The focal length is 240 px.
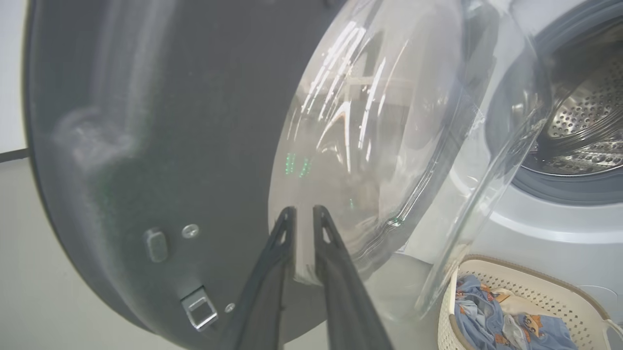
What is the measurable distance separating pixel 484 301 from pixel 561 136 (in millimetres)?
356

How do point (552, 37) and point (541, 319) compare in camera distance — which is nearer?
point (552, 37)

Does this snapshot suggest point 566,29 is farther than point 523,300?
No

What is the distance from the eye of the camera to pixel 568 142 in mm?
382

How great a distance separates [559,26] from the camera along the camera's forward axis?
29.5 centimetres

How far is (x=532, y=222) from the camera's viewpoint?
0.463m

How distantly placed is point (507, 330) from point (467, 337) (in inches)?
4.09

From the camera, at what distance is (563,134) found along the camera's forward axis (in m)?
0.381

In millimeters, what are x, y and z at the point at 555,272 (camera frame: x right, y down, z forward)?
(514, 221, 478)

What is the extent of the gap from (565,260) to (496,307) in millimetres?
166

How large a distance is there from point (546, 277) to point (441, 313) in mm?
244

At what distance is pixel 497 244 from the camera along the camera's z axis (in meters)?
0.500

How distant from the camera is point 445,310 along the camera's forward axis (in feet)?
1.455

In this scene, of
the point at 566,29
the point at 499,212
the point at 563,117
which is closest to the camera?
the point at 566,29

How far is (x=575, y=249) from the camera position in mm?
434

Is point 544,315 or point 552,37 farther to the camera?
point 544,315

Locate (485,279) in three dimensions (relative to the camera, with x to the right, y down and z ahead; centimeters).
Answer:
(39.4, 25.1, 52.7)

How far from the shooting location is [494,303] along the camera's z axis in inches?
19.39

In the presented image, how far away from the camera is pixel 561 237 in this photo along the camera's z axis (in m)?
0.442

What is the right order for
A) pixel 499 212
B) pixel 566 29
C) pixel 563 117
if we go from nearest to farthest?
1. pixel 566 29
2. pixel 563 117
3. pixel 499 212

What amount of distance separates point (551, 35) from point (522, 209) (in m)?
0.315

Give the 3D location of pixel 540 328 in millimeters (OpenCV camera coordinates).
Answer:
(439, 306, 427)

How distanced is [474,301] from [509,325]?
0.248 feet
